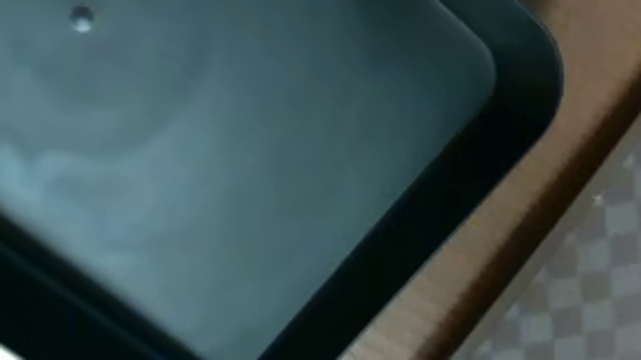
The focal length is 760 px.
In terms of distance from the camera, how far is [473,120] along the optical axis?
0.275 m

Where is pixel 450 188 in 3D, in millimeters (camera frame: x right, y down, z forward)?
(46, 3, 267)

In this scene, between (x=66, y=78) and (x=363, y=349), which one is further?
(x=363, y=349)

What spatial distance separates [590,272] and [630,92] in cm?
6.9

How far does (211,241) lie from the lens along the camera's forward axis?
28.1 centimetres

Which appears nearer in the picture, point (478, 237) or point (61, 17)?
point (61, 17)

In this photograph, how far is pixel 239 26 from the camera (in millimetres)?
266

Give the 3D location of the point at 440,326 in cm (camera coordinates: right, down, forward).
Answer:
(4.7, 5.7, 29.3)

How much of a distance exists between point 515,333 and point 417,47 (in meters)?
0.116

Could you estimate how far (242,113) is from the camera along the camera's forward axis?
272mm

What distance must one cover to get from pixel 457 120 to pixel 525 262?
0.060 metres

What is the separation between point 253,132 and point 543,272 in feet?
0.400

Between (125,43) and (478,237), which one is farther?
(478,237)

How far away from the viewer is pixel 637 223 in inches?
11.21

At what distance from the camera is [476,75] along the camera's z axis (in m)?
0.272

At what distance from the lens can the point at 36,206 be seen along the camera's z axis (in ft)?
0.903

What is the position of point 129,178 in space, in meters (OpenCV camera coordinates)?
(-0.068, 0.000, 0.275)

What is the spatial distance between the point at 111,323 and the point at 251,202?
7.1cm

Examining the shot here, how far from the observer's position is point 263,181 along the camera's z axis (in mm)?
277

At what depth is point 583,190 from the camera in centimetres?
27.8
